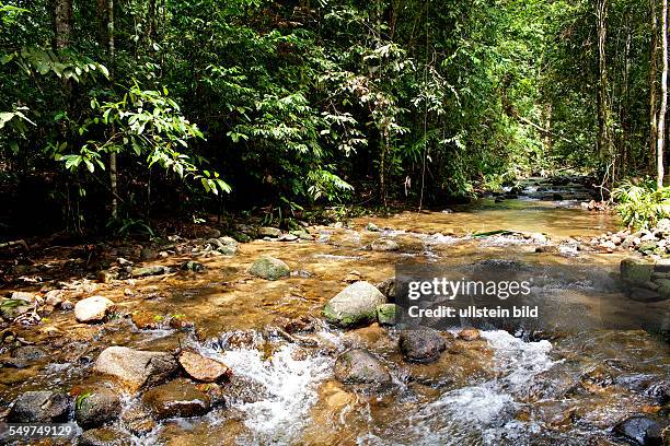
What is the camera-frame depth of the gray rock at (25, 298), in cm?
465.2
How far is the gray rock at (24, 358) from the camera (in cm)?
360.7
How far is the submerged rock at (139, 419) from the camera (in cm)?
298.6
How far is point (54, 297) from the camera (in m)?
4.701
